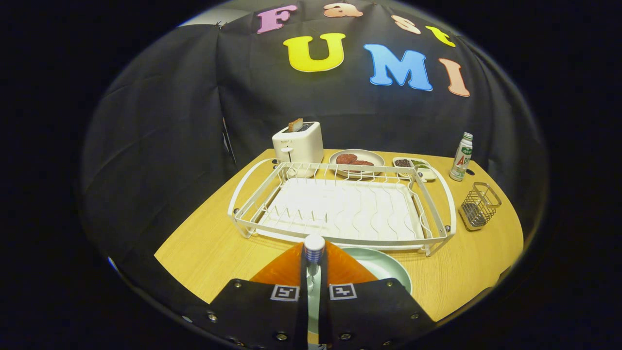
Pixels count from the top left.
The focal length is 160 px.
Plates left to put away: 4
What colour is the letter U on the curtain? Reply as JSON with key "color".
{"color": "yellow"}

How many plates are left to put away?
4 plates

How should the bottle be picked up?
Grip its sides gently, keeping it upright.

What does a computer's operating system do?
It manages the computer's hardware and lets programs run on it.

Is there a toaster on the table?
Yes, there is a toaster on the table.

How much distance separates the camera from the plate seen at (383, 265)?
22.0 cm.

